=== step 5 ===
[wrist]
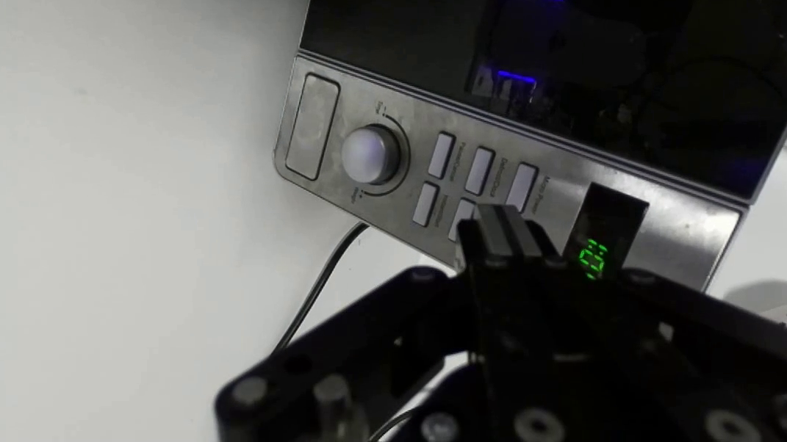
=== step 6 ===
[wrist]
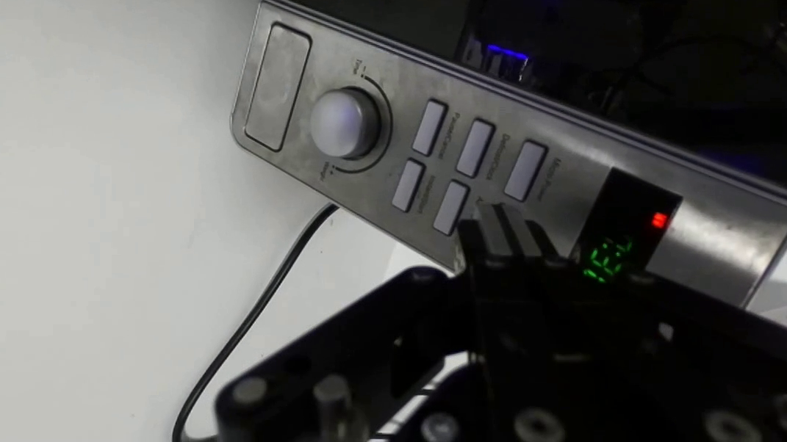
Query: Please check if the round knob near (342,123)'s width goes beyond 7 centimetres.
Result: No.
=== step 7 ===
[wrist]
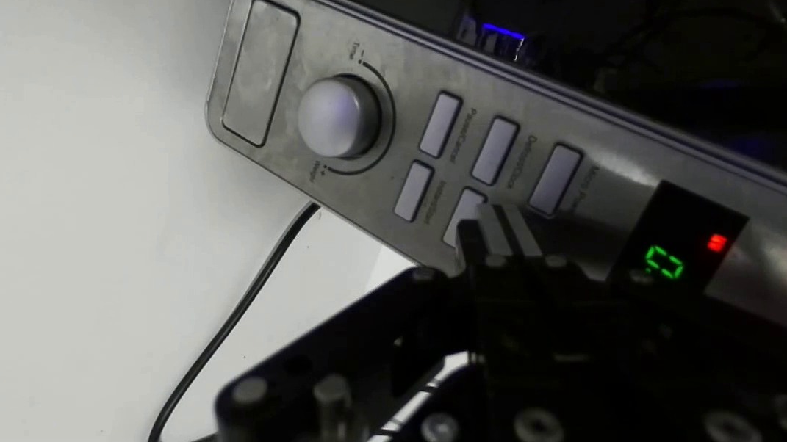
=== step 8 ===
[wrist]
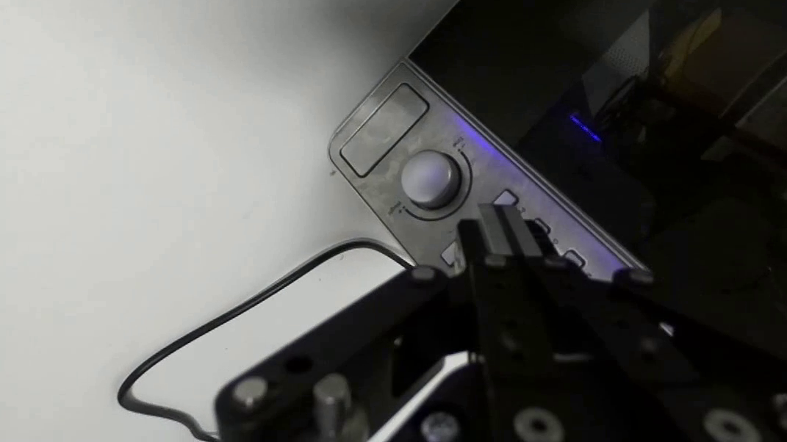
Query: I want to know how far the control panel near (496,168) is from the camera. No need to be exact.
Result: 26 centimetres.
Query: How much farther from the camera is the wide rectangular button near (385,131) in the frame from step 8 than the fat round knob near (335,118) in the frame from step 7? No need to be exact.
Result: 12 centimetres.
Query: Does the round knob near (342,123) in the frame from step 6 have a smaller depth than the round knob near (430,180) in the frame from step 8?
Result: Yes.
